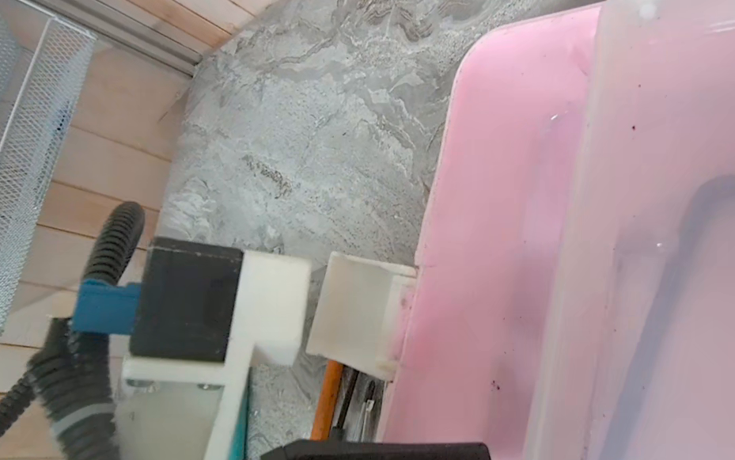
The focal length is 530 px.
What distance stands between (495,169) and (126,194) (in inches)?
26.15

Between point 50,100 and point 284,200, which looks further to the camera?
point 50,100

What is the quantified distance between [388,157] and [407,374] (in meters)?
0.198

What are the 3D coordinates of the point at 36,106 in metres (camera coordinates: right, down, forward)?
(-0.358, -0.131, 0.651)

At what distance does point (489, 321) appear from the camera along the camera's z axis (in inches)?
10.40

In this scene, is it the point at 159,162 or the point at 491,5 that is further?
the point at 159,162

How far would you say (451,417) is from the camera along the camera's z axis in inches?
9.95

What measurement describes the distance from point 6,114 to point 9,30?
0.305 feet

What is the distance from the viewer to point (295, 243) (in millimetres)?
472

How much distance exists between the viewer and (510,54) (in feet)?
0.802

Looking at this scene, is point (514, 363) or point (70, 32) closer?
point (514, 363)

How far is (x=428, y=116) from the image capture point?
1.228 feet

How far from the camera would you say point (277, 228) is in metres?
0.502

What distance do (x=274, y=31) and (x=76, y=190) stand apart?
34.6 cm

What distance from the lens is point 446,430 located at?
251mm

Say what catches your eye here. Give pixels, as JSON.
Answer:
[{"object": "frosted lid", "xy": [675, 226]}]

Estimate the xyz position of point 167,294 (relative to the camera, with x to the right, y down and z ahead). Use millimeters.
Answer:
(-52, 16, 154)

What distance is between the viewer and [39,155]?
25.59 inches
